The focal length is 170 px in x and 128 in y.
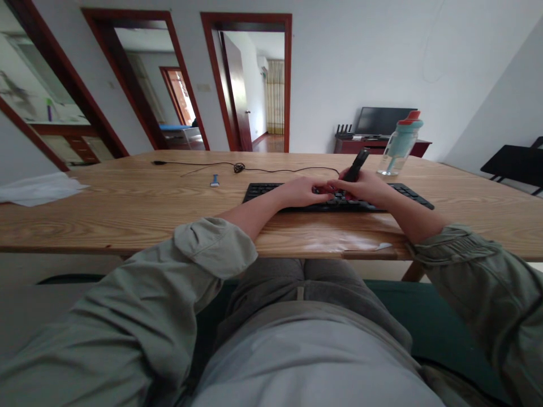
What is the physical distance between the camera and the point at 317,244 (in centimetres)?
28.1

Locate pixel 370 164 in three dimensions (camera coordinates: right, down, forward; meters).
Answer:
(0.383, -0.198, 0.628)

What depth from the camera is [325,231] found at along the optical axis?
0.31 meters

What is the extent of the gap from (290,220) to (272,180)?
0.24m

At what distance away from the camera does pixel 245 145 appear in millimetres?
2944

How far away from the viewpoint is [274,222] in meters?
0.34

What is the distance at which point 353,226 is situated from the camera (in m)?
0.32

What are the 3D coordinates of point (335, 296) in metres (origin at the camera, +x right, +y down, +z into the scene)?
(0.147, 0.279, 0.387)

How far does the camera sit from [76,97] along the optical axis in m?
1.85

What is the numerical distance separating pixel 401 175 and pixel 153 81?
677.0 cm

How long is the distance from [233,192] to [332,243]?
0.982ft

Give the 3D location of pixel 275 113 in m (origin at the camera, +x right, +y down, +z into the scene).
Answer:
(0.140, -3.670, 5.359)

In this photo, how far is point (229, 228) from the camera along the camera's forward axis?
22.9cm

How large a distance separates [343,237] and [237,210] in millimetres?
188

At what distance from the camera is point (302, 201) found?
309mm

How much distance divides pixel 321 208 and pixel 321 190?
5.3 centimetres

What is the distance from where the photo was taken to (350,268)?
1.693 ft

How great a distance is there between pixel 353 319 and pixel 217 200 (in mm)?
414
